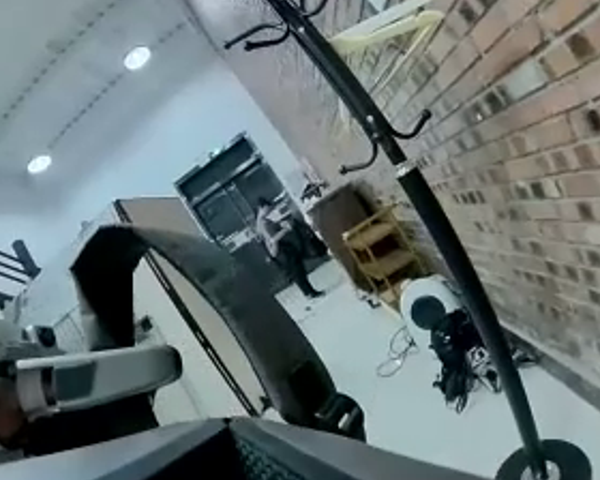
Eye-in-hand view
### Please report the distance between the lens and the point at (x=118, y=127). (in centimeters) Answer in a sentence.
From where the picture was taken, the point at (x=118, y=127) is about 573.1 centimeters away.

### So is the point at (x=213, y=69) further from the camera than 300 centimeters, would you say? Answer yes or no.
Yes.

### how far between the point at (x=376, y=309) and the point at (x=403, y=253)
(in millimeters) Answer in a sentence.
The vector from the point at (x=376, y=309) to the point at (x=403, y=253) has a length of 904 millimeters.

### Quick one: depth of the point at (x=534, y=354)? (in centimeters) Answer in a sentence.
The distance between the lens and the point at (x=534, y=354) is 115.9 centimeters.

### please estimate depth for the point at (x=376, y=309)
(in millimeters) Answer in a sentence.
The estimated depth of the point at (x=376, y=309) from the camera is 2901 millimeters.

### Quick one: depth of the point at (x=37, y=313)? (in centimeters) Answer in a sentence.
The estimated depth of the point at (x=37, y=313) from the camera is 208.8 centimeters.

